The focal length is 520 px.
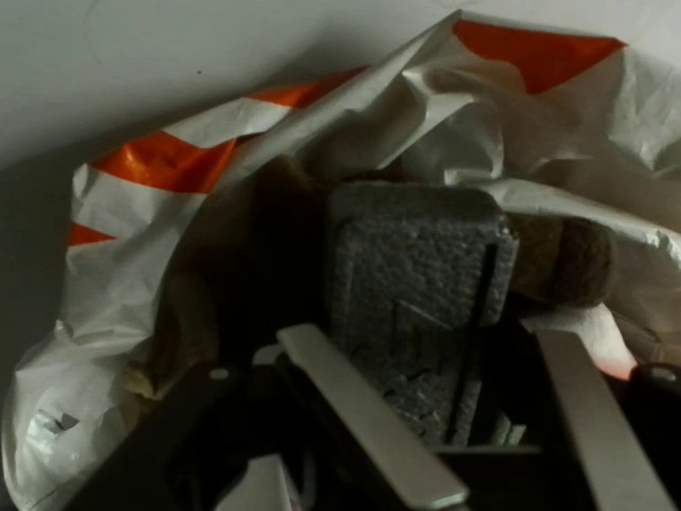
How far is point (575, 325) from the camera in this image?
16.4 cm

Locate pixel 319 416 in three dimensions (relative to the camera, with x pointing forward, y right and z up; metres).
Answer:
(0.098, -0.004, -0.031)

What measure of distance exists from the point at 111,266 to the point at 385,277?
0.092 m

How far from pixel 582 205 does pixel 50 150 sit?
212 millimetres

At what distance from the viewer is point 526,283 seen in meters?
0.161

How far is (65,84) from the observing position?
0.202 meters

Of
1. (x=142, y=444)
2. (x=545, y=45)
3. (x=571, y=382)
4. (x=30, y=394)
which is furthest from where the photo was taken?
(x=30, y=394)

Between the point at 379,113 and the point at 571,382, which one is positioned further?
the point at 379,113

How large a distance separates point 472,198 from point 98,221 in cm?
11.4

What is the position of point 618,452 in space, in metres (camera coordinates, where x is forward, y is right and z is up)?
(0.088, 0.045, -0.032)

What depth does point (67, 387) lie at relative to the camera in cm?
18.6

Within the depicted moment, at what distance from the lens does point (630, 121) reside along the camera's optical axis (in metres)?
0.152

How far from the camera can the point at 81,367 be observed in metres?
0.183

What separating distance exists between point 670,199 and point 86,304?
0.614 feet

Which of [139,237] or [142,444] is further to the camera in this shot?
[139,237]

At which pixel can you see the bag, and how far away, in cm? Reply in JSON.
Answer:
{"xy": [113, 284], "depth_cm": 16.9}

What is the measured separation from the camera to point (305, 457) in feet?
0.359

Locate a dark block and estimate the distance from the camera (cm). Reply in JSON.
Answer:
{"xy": [418, 256], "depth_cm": 13.3}

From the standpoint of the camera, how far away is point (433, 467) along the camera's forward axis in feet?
0.257
